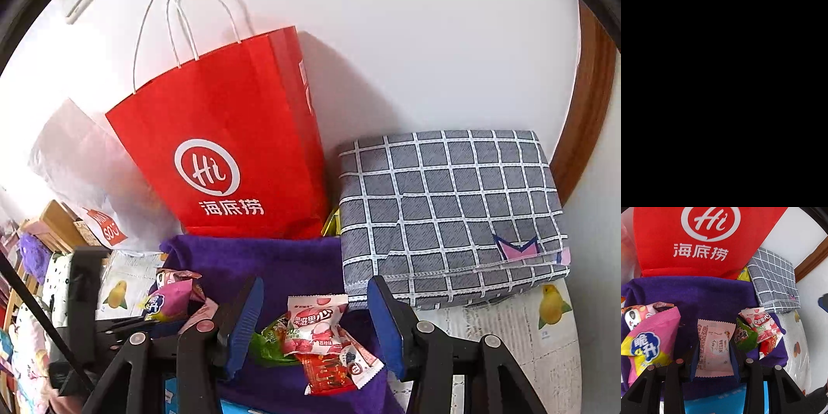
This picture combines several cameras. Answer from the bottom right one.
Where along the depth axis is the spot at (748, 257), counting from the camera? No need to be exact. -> Around 184mm.
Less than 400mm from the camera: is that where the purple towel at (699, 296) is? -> Yes.
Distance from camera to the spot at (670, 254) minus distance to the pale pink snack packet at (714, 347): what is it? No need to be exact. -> 21mm more distance.
